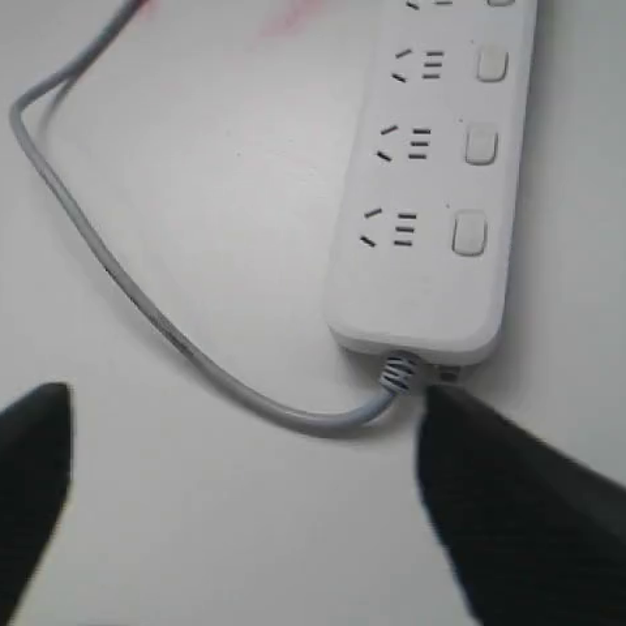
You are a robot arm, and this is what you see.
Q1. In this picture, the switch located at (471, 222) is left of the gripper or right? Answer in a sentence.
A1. In the photo, the switch located at (471, 222) is found to the right of the gripper.

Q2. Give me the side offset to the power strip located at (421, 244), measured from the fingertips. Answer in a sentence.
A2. Laterally, the power strip located at (421, 244) lies away from the gripper tips by 7.2 centimeters right.

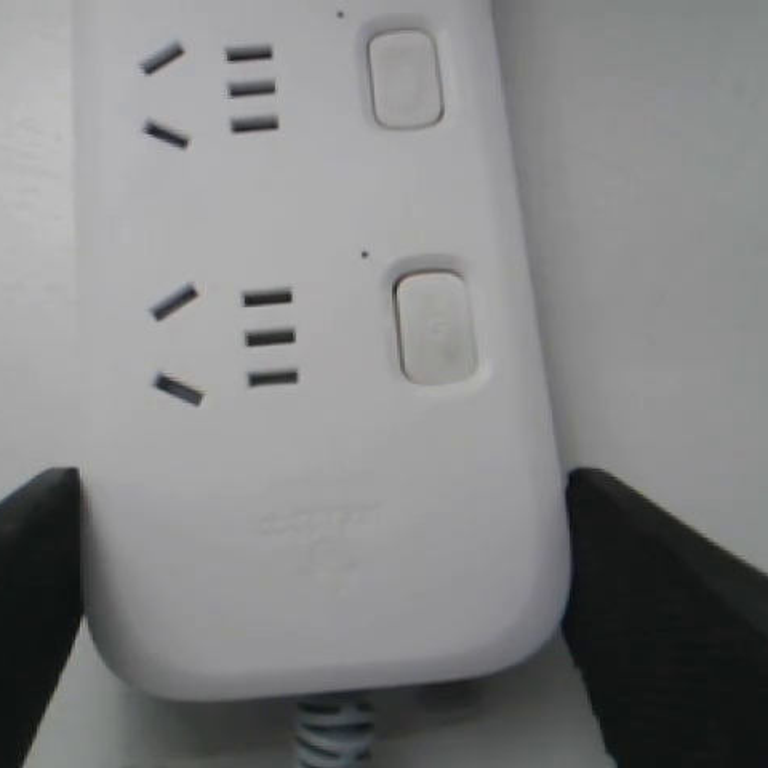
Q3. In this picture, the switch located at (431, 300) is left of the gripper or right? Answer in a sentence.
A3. In the photo, the switch located at (431, 300) is found to the right of the gripper.

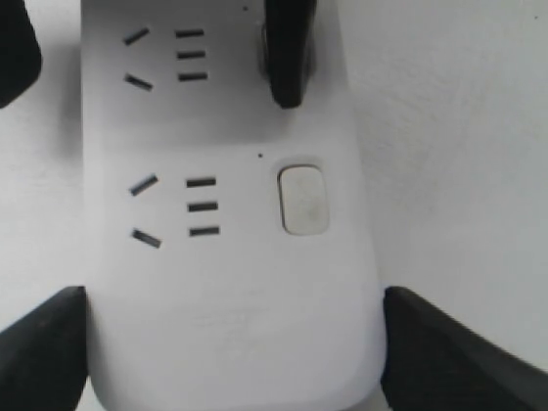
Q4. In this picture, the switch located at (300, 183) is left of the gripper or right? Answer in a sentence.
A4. In the photo, the switch located at (300, 183) is found to the right of the gripper.

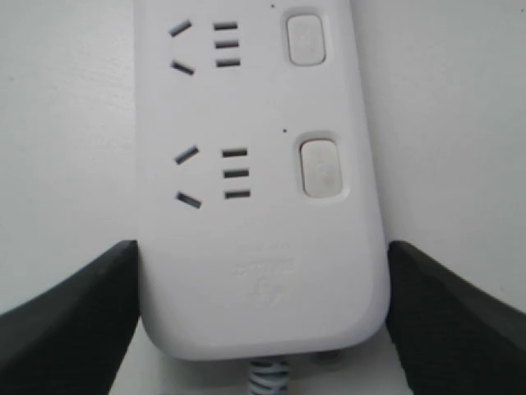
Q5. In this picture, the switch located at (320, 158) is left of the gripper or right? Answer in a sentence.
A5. In the photo, the switch located at (320, 158) is found to the right of the gripper.

